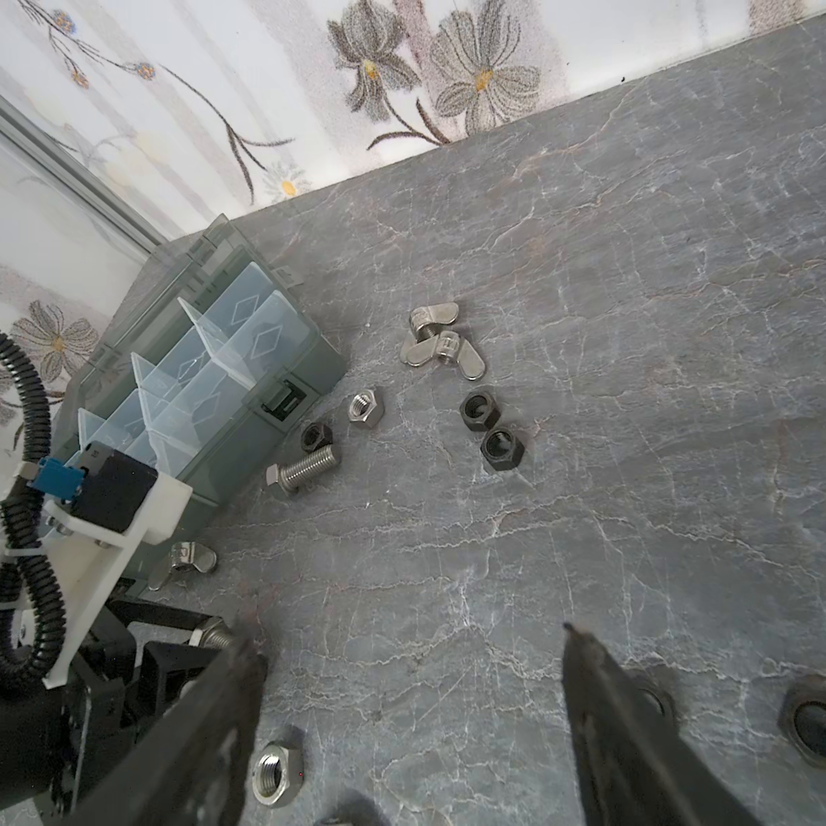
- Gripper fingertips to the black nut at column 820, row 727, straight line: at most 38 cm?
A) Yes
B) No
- A)
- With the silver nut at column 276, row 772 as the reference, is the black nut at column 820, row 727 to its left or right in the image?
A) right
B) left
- A)
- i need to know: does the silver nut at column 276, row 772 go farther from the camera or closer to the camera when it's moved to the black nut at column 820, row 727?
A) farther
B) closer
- B)
